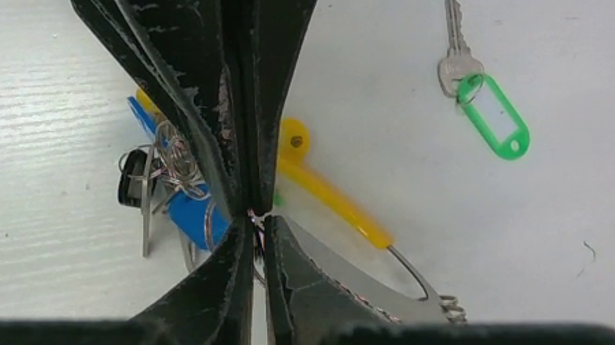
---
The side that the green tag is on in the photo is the right.
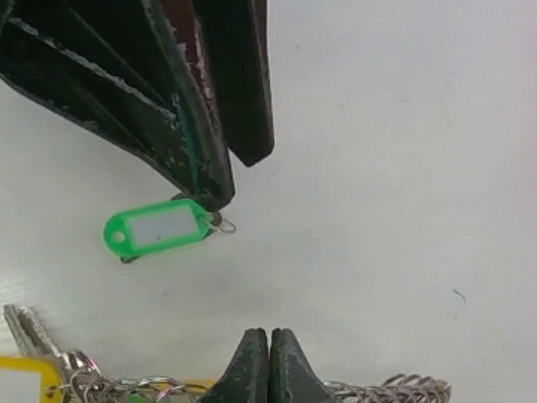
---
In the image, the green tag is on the left.
